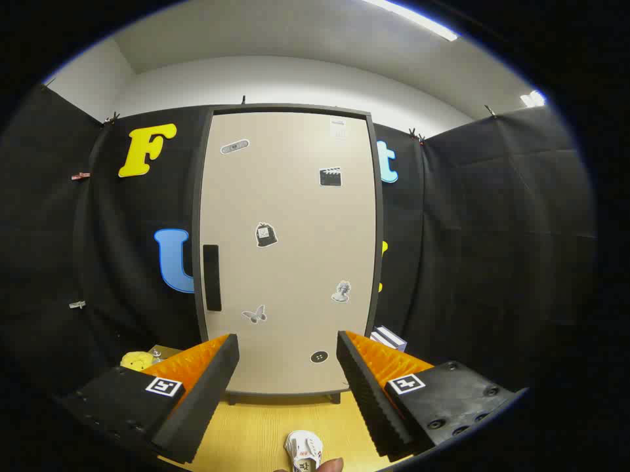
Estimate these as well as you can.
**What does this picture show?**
A fisheye view from a gripper facing a beige door panel with stickers on it, set against black curtains decorated with colourful letters.

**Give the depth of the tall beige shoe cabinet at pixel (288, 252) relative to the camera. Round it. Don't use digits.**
sixteen inches

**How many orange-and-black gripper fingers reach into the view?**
Two

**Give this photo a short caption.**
Gripper facing a stickered beige door

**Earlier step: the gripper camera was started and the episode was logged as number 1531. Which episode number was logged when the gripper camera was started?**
1531

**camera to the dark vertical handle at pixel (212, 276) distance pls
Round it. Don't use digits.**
fifteen inches

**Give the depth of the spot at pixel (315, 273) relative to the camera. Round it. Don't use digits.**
sixteen inches

